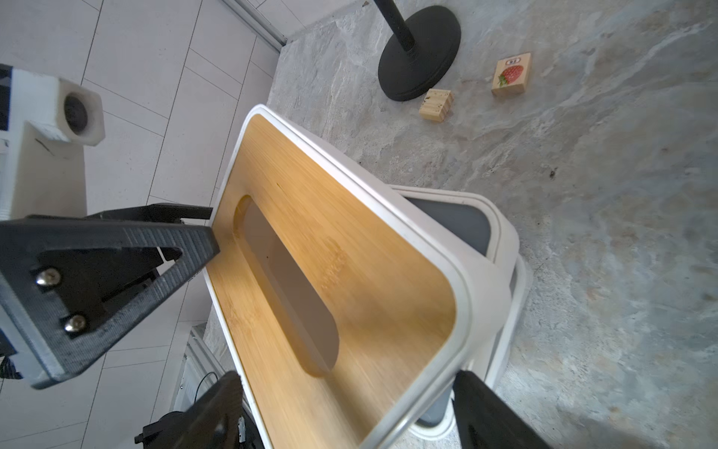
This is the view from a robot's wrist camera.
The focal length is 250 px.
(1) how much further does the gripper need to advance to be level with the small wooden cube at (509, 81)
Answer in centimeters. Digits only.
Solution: 23.8
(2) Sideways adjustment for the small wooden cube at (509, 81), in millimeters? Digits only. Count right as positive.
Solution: 165
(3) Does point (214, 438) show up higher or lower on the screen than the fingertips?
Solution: lower
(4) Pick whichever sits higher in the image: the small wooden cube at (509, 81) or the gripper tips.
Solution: the small wooden cube at (509, 81)
